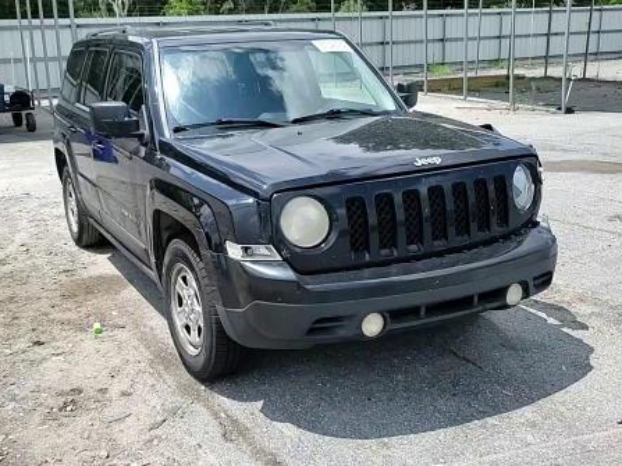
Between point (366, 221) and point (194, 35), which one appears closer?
point (366, 221)

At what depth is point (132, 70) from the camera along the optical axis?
205 inches

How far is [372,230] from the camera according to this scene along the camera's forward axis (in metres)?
3.75

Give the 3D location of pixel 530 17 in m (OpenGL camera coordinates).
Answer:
(8.75, 8.61, -31.87)

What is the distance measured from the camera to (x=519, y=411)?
3.97 meters

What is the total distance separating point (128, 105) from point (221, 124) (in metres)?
0.83

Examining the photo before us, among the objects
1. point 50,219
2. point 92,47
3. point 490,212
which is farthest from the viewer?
point 50,219

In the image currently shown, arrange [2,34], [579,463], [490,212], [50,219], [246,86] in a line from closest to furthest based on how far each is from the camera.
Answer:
[579,463] < [490,212] < [246,86] < [50,219] < [2,34]

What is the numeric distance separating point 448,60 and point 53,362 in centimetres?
2726

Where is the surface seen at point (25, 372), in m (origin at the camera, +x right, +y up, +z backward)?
(-1.72, -0.84, -4.58)

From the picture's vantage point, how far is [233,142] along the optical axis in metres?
4.34

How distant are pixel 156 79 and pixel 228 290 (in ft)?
5.68

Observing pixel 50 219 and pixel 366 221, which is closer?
pixel 366 221

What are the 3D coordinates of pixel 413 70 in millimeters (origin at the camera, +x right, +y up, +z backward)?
(3771, 5989, -29060)

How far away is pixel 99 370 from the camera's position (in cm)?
458

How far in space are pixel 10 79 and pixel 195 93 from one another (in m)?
19.9

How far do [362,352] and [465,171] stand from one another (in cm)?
130

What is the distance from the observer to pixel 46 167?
38.2ft

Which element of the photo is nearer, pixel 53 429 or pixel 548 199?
pixel 53 429

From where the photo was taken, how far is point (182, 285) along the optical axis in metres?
4.36

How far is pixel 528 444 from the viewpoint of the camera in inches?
144

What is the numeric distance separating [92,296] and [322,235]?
2800 millimetres

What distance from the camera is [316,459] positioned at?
3558 mm
